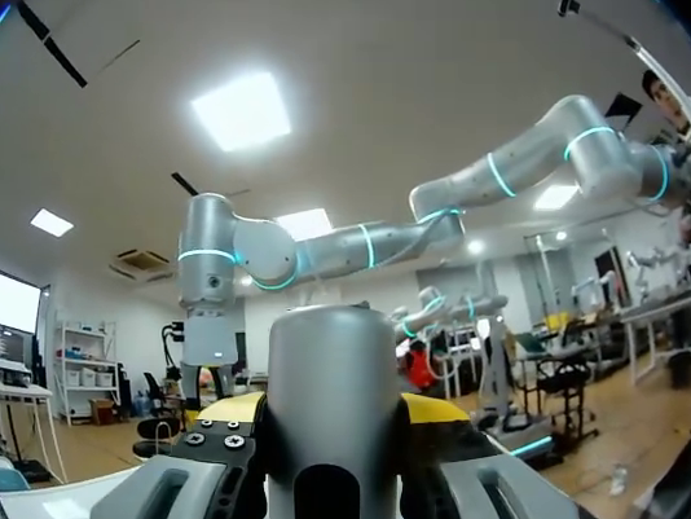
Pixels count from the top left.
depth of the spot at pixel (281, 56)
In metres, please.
Around 1.35 metres.
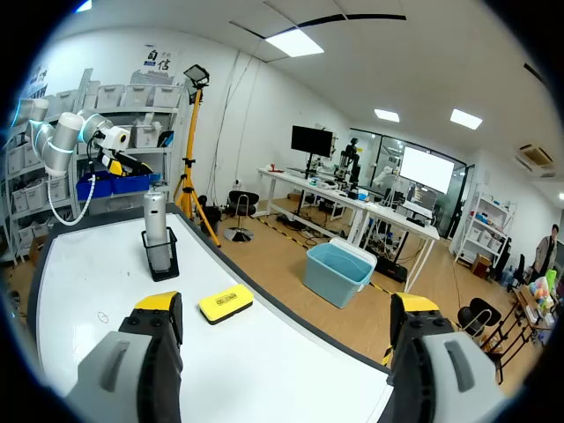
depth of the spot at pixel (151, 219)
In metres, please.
Around 0.32 metres.
